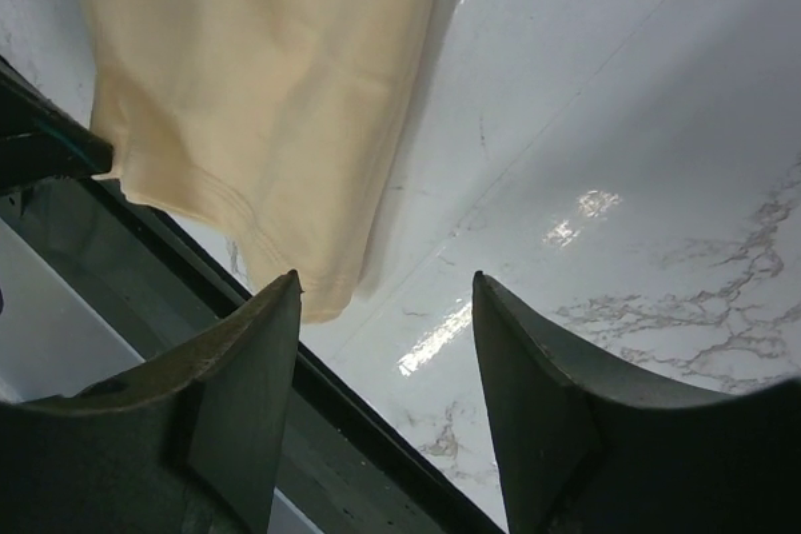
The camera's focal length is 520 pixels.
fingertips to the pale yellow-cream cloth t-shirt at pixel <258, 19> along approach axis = 9.6 cm
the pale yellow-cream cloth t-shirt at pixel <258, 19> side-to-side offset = Left: 4.6 cm
